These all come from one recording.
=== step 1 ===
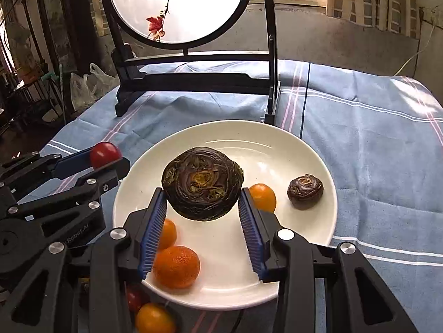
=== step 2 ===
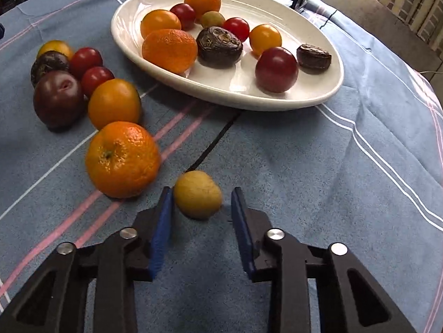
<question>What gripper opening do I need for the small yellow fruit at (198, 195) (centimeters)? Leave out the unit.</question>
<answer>2.5</answer>
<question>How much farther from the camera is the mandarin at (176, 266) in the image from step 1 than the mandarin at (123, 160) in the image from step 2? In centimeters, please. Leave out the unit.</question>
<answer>5.9</answer>
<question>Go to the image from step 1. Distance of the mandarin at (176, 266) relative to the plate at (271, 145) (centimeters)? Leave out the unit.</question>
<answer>20.2</answer>
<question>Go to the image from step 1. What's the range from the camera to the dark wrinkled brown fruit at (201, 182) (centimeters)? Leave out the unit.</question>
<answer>10.9</answer>
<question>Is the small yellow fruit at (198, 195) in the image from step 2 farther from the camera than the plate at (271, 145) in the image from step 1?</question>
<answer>No</answer>
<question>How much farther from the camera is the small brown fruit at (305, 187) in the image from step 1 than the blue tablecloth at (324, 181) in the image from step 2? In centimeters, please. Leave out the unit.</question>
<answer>6.7</answer>
